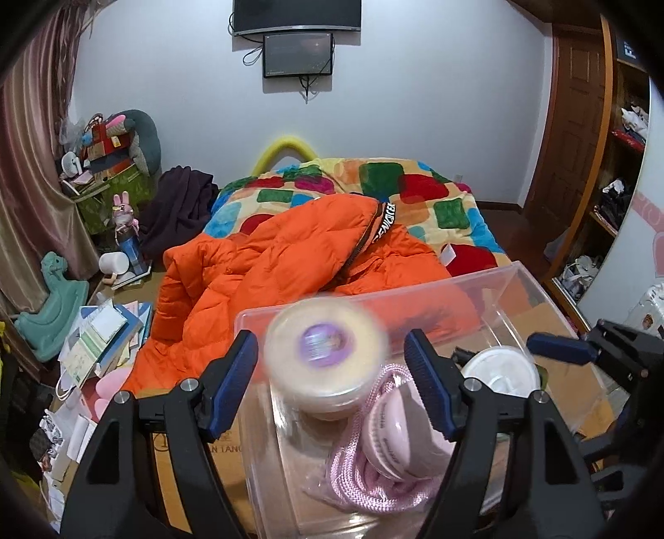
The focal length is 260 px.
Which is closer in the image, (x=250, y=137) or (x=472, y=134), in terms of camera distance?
(x=250, y=137)

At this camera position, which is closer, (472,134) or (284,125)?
(284,125)

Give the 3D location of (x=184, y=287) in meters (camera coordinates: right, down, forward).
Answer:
(-0.216, 0.028, 0.327)

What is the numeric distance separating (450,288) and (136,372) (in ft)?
1.616

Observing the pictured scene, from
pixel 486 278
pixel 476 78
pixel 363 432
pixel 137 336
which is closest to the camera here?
pixel 363 432

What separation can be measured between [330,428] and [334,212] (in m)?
0.245

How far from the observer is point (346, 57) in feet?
3.721

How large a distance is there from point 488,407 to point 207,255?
1.168 feet

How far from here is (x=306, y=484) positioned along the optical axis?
0.430 ft

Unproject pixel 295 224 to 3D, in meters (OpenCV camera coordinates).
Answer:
(-0.043, -0.052, 0.299)

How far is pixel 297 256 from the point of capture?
272 mm

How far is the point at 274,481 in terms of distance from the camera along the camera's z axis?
5.19 inches

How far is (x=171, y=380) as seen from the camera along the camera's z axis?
0.306 m

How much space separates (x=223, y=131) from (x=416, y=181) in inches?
48.98

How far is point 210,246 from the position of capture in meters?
0.332

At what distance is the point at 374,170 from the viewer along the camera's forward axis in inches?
33.01

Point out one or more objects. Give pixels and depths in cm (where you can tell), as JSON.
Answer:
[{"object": "bed", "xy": [435, 195], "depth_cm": 70.2}, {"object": "clear plastic bin", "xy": [519, 281]}]

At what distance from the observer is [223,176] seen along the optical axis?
4.963 ft
